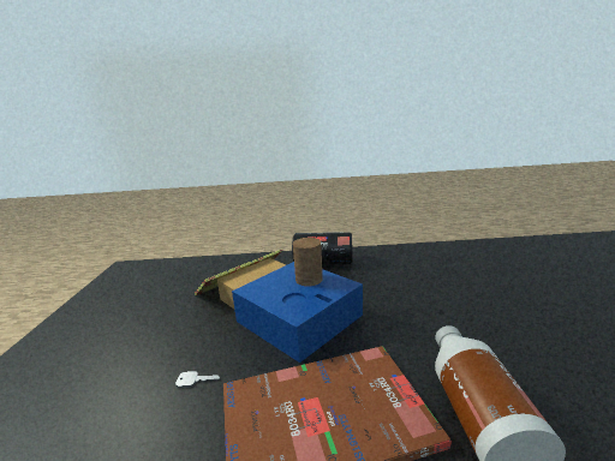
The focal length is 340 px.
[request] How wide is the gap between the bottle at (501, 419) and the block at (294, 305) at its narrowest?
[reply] approximately 12.6 centimetres
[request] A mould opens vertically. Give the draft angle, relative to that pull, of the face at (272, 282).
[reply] approximately 90°
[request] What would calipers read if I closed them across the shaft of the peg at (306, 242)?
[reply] approximately 4.3 centimetres
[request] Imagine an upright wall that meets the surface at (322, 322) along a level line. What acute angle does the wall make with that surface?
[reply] approximately 0°
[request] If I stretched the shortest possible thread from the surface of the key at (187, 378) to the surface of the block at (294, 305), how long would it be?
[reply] approximately 8.4 centimetres
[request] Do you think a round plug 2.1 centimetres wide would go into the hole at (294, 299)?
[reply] yep
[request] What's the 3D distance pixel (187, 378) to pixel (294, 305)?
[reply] approximately 16.2 centimetres
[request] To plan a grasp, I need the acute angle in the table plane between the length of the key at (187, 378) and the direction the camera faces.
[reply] approximately 88°
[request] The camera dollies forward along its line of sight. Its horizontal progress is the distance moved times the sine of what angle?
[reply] approximately 70°
